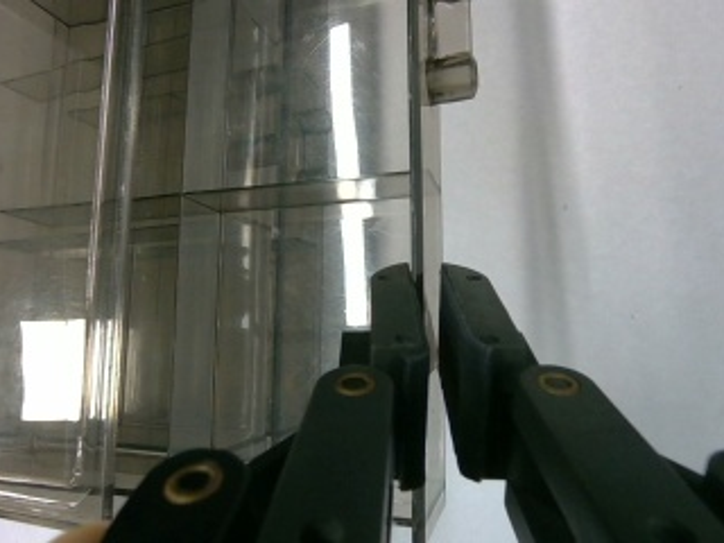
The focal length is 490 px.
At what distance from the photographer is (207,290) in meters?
0.217

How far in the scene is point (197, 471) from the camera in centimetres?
5.9

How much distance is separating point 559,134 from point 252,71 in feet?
0.444

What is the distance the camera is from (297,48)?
0.717 feet

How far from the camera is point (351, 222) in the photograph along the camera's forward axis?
0.682 feet

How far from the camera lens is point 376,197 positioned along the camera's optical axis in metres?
0.207

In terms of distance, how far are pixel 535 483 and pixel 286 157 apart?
0.176 metres

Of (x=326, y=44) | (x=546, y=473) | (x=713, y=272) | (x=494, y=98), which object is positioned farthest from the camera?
(x=326, y=44)

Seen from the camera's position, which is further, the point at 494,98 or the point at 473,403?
the point at 494,98

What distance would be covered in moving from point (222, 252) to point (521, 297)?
0.416 ft

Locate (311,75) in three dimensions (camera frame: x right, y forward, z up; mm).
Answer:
(-22, 216, 86)

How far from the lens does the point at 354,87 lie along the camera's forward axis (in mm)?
213

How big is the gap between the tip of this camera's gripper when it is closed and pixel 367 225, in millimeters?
98

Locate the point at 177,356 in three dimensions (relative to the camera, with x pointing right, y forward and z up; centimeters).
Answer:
(-8.0, 21.7, -3.7)

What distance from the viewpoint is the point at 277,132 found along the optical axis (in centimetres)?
21.6

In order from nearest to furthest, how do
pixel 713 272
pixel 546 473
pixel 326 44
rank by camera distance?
pixel 546 473
pixel 713 272
pixel 326 44

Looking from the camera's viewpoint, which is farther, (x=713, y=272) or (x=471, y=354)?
(x=713, y=272)

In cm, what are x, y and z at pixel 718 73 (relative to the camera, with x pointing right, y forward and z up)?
(12.6, 16.7, 7.0)

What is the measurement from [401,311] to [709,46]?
166 mm

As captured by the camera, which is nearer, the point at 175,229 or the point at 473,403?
the point at 473,403

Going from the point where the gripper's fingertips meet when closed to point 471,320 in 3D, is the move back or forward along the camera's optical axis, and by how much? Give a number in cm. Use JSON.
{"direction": "back", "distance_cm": 3.0}

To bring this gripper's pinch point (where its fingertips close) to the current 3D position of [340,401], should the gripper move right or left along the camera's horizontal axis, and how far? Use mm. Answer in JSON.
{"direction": "left", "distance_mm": 18}

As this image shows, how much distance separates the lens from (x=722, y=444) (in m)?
0.153

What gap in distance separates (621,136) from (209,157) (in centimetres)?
16.9

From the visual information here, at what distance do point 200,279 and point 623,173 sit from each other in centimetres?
17.6

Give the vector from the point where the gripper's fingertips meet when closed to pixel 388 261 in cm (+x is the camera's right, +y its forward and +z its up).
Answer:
(-0.4, 9.0, 1.2)

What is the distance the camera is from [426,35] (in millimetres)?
104
